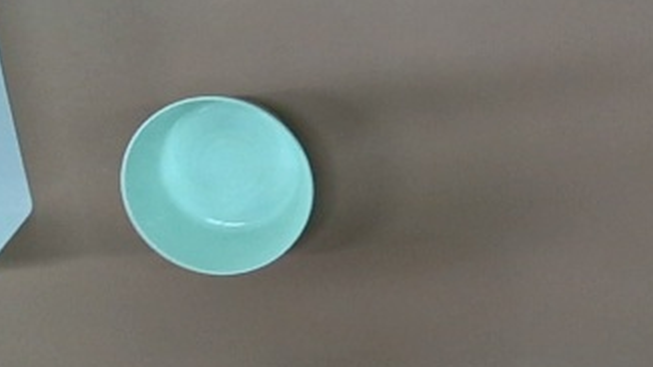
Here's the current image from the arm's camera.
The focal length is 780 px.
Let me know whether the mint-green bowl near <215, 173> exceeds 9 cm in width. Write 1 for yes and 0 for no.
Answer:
1
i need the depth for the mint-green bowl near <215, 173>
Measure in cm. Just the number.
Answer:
53.4
